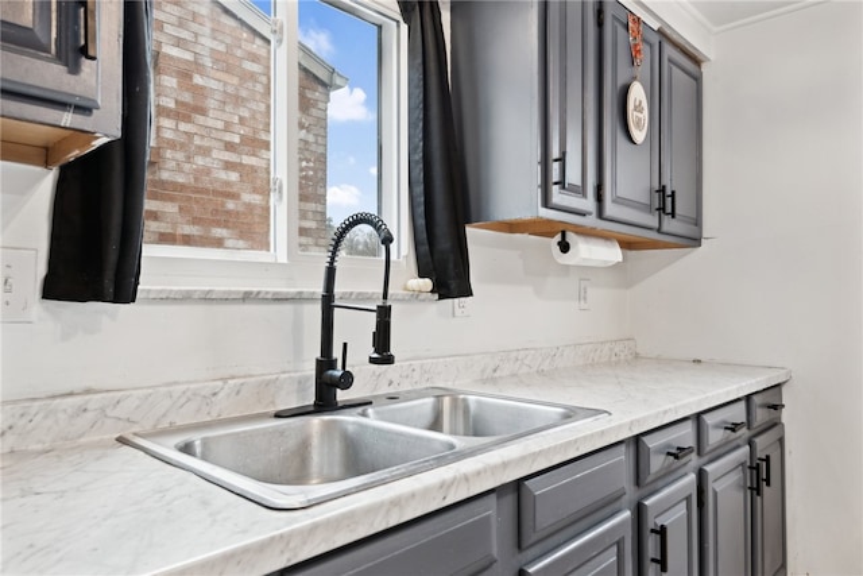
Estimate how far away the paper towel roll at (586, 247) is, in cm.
214.3
